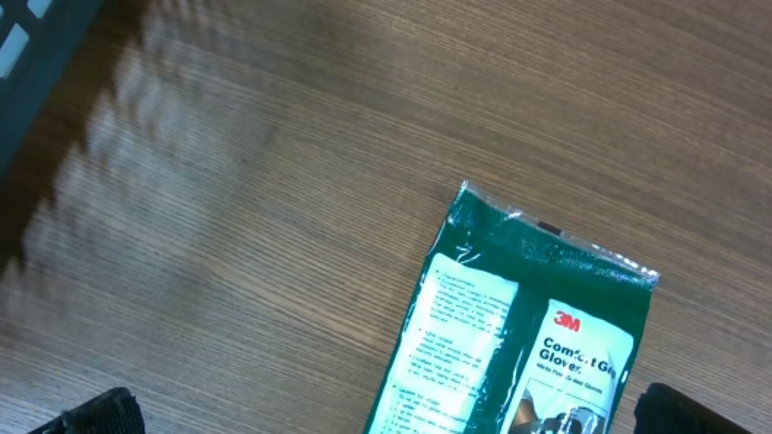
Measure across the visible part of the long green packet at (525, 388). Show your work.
Actual size ≈ 12.8 cm
Endpoints: (398, 343), (611, 420)
Size in pixels = √((611 - 398)² + (420 - 343)²) = 226 px
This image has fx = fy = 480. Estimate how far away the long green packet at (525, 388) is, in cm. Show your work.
Depth = focal length · actual size / size in pixels = 480 · 12.8 / 226 = 27.2 cm
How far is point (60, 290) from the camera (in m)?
0.263
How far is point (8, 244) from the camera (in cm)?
26.4
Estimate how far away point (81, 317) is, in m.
0.261
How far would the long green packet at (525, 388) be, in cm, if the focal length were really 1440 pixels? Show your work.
Depth = focal length · actual size / size in pixels = 1440 · 12.8 / 226 = 81.6 cm
